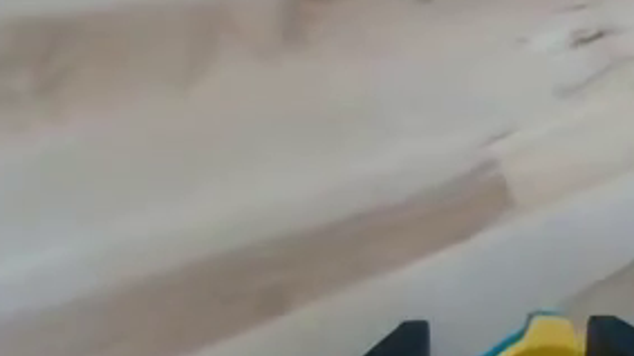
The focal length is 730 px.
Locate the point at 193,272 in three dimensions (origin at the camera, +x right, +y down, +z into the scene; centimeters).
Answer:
(-4.1, 3.3, 25.9)

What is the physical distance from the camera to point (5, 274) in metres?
0.236

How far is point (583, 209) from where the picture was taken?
0.349 metres

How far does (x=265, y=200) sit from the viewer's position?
281mm

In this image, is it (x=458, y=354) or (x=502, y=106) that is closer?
(x=458, y=354)

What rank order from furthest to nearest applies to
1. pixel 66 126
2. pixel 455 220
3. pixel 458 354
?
pixel 455 220
pixel 458 354
pixel 66 126

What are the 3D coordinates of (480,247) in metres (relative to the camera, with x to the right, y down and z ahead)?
(0.072, 0.031, 0.313)

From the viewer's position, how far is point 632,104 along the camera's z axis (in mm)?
401

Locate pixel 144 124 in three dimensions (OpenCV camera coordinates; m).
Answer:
(-0.060, -0.019, 0.276)

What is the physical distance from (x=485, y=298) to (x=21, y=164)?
0.181 metres

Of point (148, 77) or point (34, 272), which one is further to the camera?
point (148, 77)

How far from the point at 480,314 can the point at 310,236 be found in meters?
0.081

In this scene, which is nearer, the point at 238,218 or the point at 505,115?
the point at 238,218

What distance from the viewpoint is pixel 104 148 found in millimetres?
266

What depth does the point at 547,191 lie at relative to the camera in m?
0.344

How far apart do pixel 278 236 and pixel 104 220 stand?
0.060 metres

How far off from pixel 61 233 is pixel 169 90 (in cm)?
6.8

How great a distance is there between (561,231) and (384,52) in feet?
0.392

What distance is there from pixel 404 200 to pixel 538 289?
2.98 inches

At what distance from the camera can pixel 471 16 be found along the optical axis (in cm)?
37.3

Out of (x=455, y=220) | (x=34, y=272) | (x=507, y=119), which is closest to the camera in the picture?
(x=34, y=272)

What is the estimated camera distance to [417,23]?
0.355 m

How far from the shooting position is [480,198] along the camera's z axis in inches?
12.79
